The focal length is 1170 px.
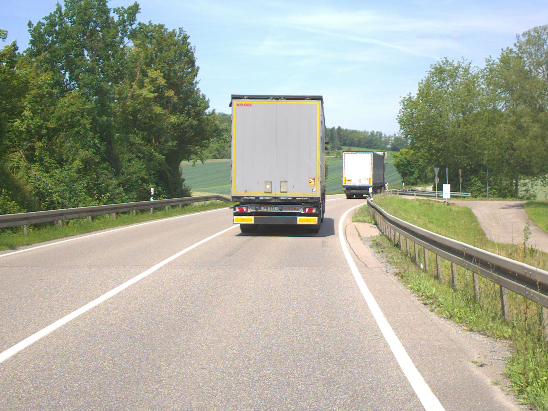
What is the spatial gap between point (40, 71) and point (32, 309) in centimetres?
3524

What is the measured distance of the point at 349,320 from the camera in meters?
13.1

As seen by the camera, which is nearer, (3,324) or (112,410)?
(112,410)

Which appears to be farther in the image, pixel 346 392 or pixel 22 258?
pixel 22 258

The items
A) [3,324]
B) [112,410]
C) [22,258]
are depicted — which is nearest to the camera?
[112,410]

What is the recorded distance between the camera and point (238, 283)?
17.9 meters

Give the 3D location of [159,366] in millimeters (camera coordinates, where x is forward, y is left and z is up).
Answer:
(9798, 952, -1334)

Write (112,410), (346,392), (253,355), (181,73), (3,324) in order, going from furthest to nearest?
(181,73) > (3,324) > (253,355) > (346,392) > (112,410)

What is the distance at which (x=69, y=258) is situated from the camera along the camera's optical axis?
23.6 meters

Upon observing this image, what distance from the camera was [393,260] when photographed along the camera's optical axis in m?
23.9

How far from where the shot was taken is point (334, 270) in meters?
20.7

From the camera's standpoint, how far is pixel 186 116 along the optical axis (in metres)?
67.4

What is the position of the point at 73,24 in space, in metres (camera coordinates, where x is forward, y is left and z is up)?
(56.75, 9.69, 8.67)

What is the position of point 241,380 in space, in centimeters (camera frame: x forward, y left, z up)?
(918, 26, -136)

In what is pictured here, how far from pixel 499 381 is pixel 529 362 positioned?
28 cm

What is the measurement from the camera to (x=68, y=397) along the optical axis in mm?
8407

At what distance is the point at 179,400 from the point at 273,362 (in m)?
1.94

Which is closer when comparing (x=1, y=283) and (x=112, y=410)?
(x=112, y=410)

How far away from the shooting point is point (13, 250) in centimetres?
2589

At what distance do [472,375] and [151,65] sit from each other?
56.9m

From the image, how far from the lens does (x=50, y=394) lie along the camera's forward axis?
28.2 ft

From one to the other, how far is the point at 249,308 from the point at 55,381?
17.9 ft

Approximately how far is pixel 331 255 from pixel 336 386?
52.1 ft
